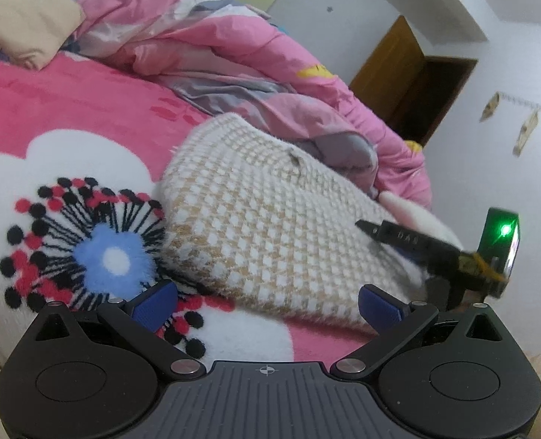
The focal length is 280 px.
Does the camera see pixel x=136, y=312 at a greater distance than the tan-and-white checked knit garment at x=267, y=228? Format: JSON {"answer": false}
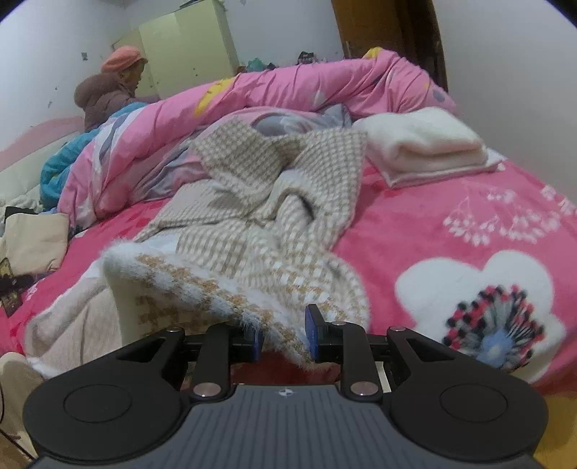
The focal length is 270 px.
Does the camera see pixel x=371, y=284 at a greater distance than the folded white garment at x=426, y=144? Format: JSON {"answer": false}
